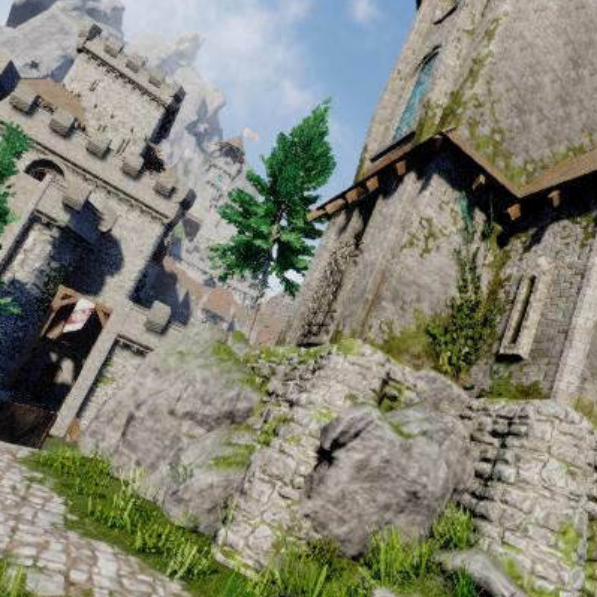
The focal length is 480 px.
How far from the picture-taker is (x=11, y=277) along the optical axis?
1440 inches

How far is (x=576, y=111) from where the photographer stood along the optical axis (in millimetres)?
15493

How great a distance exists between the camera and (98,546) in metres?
6.77

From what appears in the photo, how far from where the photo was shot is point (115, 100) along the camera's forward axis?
57378mm

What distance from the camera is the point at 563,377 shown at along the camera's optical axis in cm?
955

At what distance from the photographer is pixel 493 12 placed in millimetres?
14868

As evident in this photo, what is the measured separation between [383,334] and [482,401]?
9.24 feet

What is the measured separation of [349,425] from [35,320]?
119 feet

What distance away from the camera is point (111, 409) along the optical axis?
16.1 m

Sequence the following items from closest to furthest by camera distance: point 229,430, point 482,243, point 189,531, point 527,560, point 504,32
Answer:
point 527,560, point 189,531, point 229,430, point 482,243, point 504,32

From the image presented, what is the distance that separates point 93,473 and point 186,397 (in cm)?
322

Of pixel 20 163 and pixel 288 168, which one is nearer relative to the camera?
pixel 288 168

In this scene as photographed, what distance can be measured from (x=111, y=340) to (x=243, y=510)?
30.5 meters

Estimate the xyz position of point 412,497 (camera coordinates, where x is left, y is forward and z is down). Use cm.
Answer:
(-202, 806, 354)

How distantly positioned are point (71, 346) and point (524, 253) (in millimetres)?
37234

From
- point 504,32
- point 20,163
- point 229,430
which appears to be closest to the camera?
point 229,430

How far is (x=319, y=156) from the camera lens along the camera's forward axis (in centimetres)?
2299

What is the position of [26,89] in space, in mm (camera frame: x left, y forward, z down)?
(21560, 41578, -16430)

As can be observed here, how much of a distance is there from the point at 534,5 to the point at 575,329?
11.0 meters

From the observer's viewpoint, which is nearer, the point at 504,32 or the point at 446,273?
the point at 446,273

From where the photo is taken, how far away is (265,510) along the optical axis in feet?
27.7

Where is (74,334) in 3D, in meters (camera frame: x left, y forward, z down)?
(18.36, 40.66, 3.18)
